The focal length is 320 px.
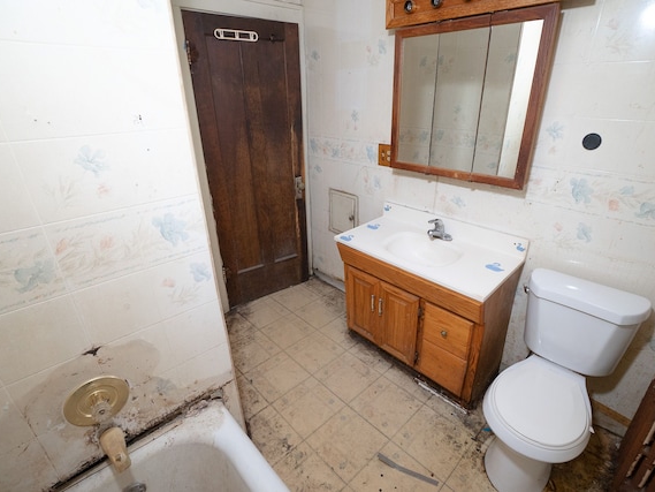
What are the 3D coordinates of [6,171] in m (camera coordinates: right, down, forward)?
(-0.74, -0.17, 0.78)

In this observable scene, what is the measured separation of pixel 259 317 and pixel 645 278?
7.37 ft

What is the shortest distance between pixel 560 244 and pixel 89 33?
6.05 feet

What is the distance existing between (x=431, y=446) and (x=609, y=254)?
119 cm

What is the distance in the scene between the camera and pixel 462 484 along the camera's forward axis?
1.37m

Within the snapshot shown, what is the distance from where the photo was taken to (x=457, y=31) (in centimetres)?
148

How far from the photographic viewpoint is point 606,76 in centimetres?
117

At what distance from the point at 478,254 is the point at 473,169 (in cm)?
44

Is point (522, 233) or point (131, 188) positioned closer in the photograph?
point (131, 188)

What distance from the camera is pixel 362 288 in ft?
6.31

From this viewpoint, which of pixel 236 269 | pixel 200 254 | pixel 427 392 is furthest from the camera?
pixel 236 269

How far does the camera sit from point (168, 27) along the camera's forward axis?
35.1 inches

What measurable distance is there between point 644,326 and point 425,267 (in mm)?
927

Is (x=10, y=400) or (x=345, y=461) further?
(x=345, y=461)

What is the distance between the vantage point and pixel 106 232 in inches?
36.9

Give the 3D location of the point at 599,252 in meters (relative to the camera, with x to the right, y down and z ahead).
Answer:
(1.18, 0.03, 1.34)

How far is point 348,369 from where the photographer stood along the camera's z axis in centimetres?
199

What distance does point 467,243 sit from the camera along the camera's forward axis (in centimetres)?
176

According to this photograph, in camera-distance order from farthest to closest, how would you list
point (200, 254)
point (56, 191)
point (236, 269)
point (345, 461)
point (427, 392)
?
point (236, 269), point (427, 392), point (345, 461), point (200, 254), point (56, 191)

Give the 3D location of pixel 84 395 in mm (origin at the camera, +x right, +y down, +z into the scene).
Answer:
(-736, 456, 1011)

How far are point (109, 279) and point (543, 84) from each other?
1742mm

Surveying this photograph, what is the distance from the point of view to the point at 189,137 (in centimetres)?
100
